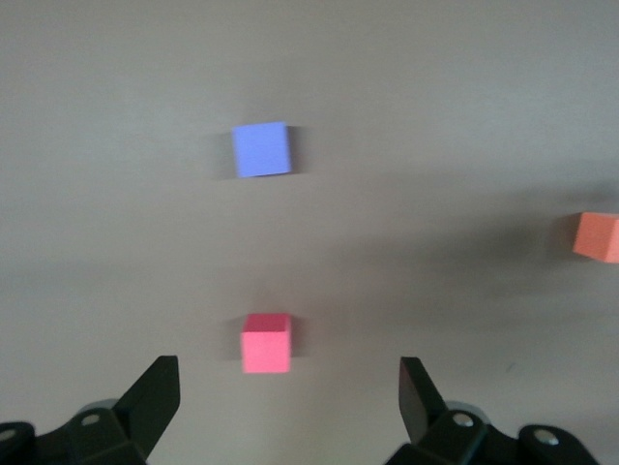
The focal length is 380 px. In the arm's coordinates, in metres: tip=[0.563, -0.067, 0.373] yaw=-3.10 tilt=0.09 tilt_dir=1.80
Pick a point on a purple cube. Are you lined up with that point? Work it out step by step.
Purple cube: at (261, 144)
Where the gripper would land: (300, 233)
Gap right in the image ≈ -0.042 m
Gap up in the image ≈ 0.120 m
Image right, in the arm's axes = (cos(yaw), sin(yaw)) = (cos(-3.10), sin(-3.10)) = (-0.999, -0.042)
Image up, in the arm's axes = (-sin(yaw), cos(yaw)) = (0.042, -0.999)
Move = gap right * image right + gap up * image up = -0.042 * (-0.999, -0.042) + 0.120 * (0.042, -0.999) = (0.047, -0.118) m
Target = tip + move = (0.563, -0.067) + (0.047, -0.118) = (0.610, -0.185) m
Distance to move = sqrt(0.047^2 + (-0.118)^2) = 0.127 m
Lined up (within 0.02 m)? 0.127 >= 0.02, so no
